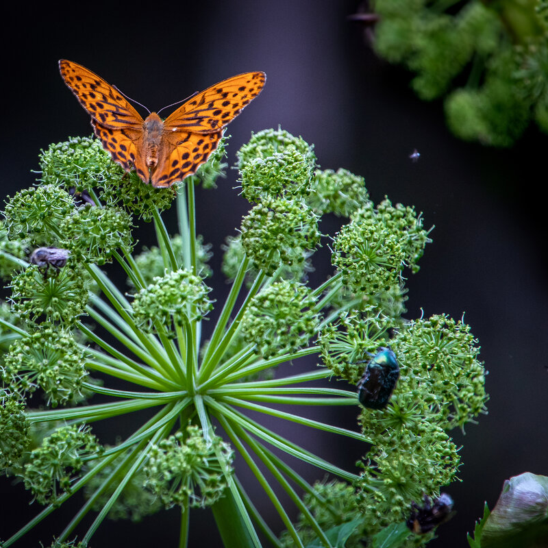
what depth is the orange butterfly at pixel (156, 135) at 25.0 cm
